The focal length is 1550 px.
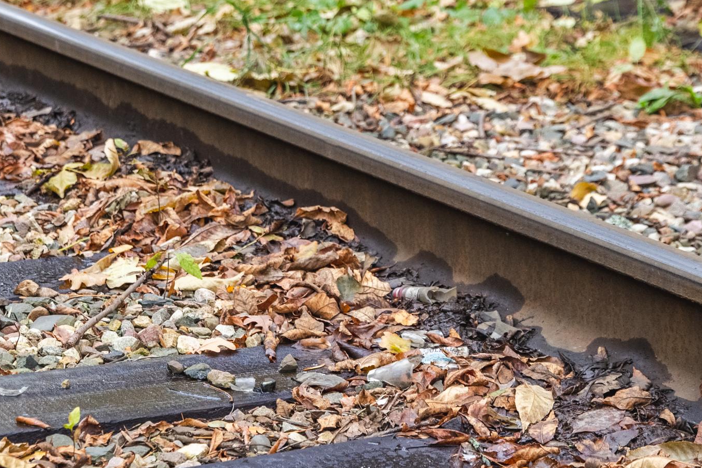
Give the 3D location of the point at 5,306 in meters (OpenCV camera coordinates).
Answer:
(-0.80, 0.17, 3.61)

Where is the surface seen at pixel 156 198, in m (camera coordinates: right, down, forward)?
(-0.53, -0.10, 4.25)

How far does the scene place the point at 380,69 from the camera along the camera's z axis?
565cm

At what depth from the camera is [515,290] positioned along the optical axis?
3651 mm

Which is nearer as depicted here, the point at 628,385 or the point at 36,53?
the point at 628,385

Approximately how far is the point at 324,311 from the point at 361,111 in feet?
5.67

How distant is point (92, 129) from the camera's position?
493cm

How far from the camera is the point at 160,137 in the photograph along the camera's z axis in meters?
4.74

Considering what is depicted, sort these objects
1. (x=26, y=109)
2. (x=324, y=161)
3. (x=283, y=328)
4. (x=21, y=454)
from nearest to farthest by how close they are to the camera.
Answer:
(x=21, y=454) → (x=283, y=328) → (x=324, y=161) → (x=26, y=109)

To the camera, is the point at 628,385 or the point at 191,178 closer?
the point at 628,385

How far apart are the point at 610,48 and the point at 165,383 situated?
122 inches

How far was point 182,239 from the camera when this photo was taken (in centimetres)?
403

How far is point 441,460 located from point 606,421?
39 cm

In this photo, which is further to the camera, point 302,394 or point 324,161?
point 324,161

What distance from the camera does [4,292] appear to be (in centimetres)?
369

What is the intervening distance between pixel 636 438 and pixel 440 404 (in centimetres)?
40

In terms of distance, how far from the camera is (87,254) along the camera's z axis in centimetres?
395

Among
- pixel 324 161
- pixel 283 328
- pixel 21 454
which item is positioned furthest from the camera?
pixel 324 161

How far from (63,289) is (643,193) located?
1.80m

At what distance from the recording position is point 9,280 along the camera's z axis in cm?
376

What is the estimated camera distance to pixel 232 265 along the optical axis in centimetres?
388

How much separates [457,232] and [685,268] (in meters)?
0.75

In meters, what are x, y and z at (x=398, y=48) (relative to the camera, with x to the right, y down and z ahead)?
(0.18, -0.70, 5.87)
